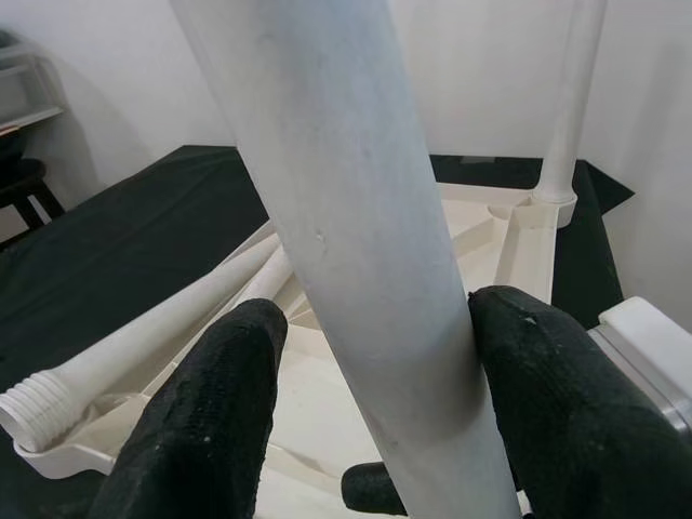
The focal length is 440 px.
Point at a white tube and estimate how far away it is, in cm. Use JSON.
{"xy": [306, 75], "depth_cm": 6.5}
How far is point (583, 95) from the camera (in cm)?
54.4
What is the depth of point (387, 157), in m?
0.072
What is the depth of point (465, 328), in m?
0.089
